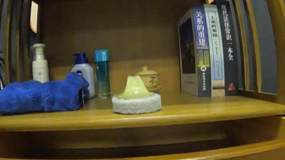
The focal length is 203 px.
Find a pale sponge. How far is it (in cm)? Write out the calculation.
Pixel: (135, 98)
Edge pixels: (118, 94), (159, 94)
Size in the image = 159 - 118 = 41 px
Physical size ~ 6.4 cm
Distance from the camera = focal length * physical size / size in the image = 203 * 6.4 / 41 = 31.7 cm
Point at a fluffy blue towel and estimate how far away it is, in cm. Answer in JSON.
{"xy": [40, 96], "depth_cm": 35.0}
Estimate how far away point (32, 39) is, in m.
0.551
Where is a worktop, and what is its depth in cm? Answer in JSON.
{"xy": [214, 114], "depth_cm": 27.2}
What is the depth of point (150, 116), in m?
0.278
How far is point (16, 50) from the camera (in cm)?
46.1
